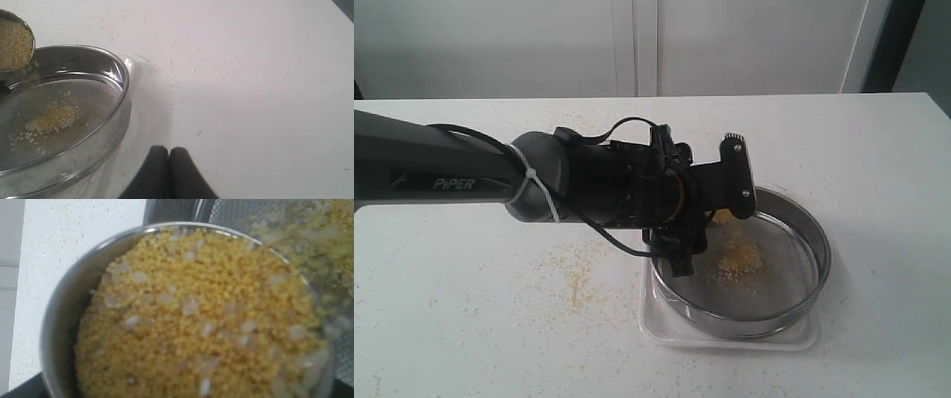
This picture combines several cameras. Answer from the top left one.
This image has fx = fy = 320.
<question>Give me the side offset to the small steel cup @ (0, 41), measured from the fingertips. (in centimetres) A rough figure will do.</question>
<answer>Left: 16 centimetres</answer>
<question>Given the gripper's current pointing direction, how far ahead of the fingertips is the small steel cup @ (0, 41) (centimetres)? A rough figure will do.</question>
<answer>About 20 centimetres</answer>
